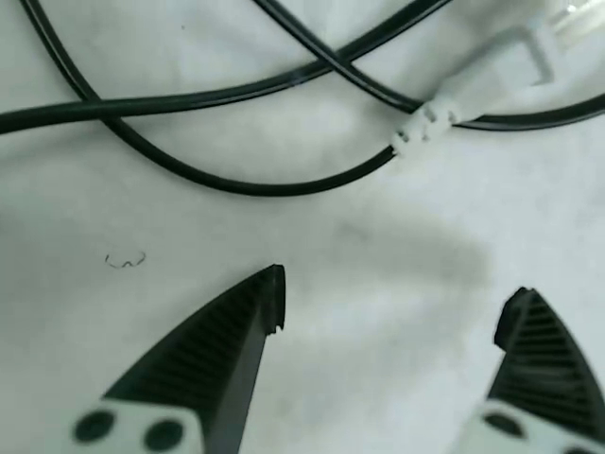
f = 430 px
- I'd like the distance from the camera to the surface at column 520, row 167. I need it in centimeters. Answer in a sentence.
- The surface at column 520, row 167 sits 11.7 centimeters from the camera.
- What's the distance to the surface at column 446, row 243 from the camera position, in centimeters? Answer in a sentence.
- From where the picture was taken, the surface at column 446, row 243 is about 12.2 centimeters away.
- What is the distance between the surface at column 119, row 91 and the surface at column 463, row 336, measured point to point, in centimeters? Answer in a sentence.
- The surface at column 119, row 91 and the surface at column 463, row 336 sit about 11.9 centimeters from each other.
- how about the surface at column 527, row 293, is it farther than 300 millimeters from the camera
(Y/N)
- N
